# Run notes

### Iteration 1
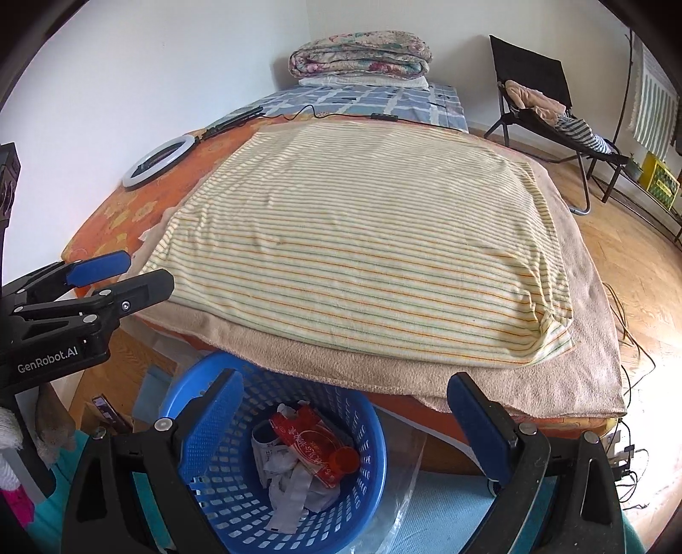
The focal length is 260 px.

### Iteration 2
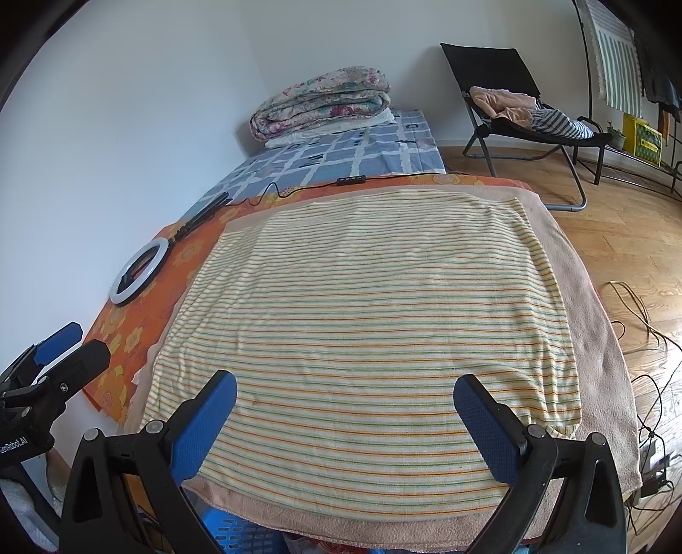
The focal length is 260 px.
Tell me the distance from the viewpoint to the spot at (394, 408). About 217 mm.
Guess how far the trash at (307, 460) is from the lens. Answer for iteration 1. About 339 mm.
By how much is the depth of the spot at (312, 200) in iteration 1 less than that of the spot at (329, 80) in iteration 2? 585 mm.
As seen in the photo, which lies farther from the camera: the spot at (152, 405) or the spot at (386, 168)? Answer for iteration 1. The spot at (152, 405).
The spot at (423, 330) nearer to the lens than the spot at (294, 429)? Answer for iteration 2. Nope.
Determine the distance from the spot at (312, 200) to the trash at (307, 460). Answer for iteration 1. About 372 mm.
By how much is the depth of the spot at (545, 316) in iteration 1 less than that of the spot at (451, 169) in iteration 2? 1028 mm.
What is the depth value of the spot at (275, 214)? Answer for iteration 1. About 305 mm.
